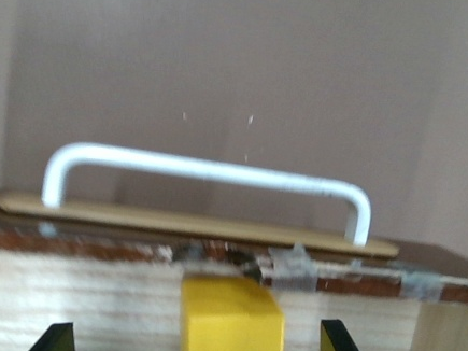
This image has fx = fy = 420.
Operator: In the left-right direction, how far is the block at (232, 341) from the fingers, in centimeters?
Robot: 1.4 cm to the right.
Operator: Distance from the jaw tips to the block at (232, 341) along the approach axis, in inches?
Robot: ~1.1 in.
